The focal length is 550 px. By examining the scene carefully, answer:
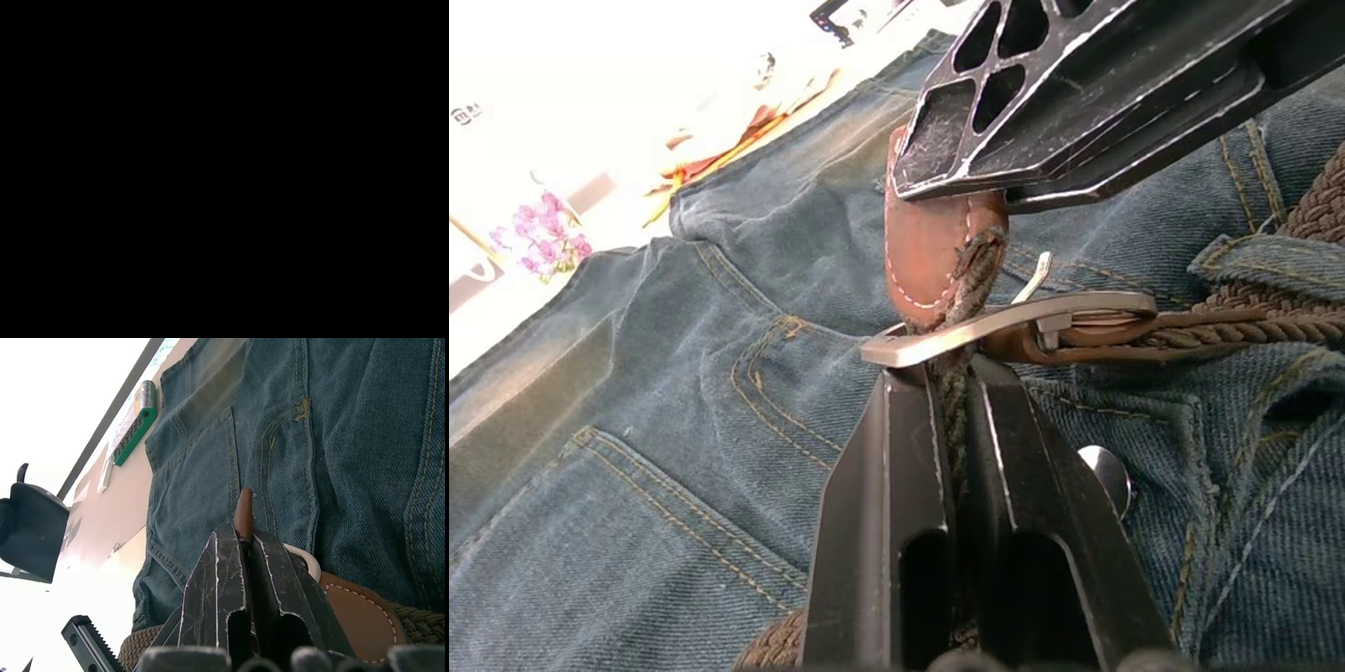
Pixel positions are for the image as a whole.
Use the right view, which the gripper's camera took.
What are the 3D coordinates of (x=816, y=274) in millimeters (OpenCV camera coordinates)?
(-33, -27, 243)

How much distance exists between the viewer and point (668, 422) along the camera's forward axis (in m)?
0.212

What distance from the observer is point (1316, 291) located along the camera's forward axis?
9.5cm

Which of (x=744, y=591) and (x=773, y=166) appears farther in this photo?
(x=773, y=166)

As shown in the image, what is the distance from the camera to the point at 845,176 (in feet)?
1.013

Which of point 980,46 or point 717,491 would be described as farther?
point 717,491

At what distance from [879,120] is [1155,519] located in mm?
343

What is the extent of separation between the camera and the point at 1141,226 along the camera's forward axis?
0.154m

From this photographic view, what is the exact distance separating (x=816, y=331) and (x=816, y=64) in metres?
0.439

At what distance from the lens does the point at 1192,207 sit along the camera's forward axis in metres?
0.145

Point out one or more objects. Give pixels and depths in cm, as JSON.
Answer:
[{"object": "silver buckle", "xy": [1008, 324], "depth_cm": 8.2}, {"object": "braided belt", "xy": [1289, 330], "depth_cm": 9.1}]

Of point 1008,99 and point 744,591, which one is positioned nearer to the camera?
point 1008,99

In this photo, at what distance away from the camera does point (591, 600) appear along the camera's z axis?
163mm

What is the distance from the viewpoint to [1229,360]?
9.5cm

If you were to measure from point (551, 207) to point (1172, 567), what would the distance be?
46.4cm

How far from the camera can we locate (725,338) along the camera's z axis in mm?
235

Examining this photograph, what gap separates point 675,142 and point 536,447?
37.2 centimetres

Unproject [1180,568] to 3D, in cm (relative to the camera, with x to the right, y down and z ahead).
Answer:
(4.8, 3.9, 9.0)
